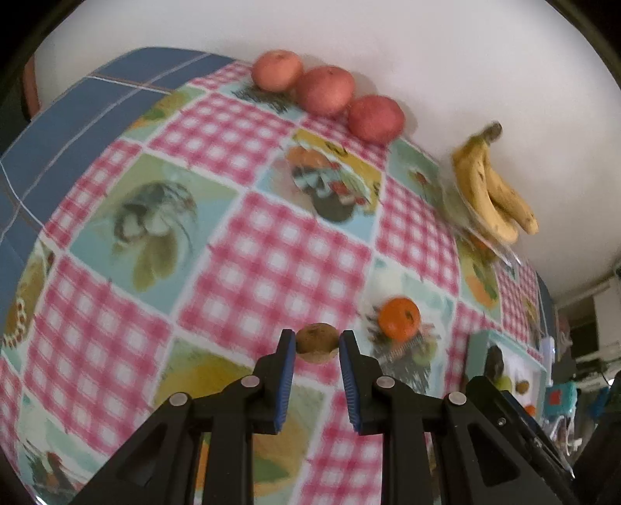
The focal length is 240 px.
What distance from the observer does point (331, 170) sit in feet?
0.755

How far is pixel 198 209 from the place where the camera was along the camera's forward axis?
0.168 meters

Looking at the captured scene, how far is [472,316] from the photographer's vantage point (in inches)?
9.51

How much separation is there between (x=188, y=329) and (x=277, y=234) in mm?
99

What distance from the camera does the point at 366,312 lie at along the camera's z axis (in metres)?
0.194

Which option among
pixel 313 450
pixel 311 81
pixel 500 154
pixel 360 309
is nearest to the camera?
pixel 313 450

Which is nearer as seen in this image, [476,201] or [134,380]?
[134,380]

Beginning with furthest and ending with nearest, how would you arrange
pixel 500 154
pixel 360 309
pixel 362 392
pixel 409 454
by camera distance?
pixel 500 154 → pixel 360 309 → pixel 362 392 → pixel 409 454

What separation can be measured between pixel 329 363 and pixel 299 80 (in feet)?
1.063

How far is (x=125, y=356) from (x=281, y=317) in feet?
0.384

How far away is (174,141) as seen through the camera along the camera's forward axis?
17.6cm

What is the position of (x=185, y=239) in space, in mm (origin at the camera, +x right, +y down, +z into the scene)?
(-96, -25, 158)

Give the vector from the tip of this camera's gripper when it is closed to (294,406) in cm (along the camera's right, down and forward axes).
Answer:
(-1.4, 5.8, 1.8)

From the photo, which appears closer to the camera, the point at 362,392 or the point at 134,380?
the point at 362,392

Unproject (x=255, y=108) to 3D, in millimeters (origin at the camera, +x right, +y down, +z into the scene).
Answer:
(-71, -197, 229)

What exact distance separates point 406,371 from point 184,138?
0.305m

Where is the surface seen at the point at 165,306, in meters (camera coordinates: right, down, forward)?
(-0.101, 0.022, 0.137)

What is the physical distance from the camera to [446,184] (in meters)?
0.258

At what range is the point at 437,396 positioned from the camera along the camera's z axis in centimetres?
19.4

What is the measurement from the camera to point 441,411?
61 mm

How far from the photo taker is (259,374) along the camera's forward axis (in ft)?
0.262

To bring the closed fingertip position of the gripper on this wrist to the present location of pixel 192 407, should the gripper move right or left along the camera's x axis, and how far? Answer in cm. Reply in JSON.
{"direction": "left", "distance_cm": 3.9}

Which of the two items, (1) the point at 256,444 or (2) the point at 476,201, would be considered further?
(2) the point at 476,201

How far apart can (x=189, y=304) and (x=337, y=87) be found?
0.936ft

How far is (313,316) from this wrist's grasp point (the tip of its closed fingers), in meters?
0.046

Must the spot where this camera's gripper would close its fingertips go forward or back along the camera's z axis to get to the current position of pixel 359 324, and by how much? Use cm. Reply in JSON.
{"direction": "forward", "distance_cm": 5.8}

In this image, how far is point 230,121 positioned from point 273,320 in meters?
0.210
